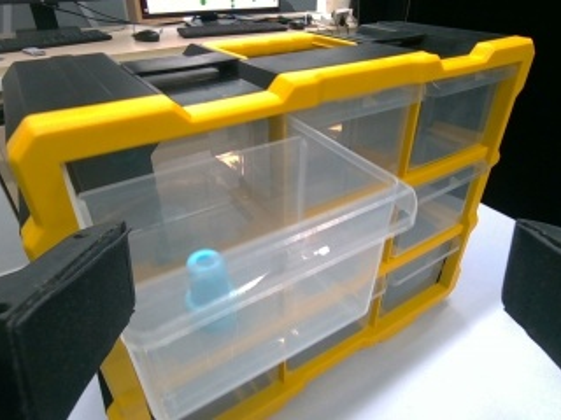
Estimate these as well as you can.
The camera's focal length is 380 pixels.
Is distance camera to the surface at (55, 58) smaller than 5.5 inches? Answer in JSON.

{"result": false}

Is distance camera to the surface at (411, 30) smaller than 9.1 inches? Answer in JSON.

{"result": false}

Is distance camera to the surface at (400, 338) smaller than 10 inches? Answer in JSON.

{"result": false}

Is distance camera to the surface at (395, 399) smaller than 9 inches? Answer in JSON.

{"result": false}

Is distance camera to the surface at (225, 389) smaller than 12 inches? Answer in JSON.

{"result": true}

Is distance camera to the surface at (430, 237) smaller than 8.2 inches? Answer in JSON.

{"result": false}

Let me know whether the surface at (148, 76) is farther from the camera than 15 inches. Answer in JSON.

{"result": false}

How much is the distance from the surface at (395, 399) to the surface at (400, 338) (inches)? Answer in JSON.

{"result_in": 3.1}

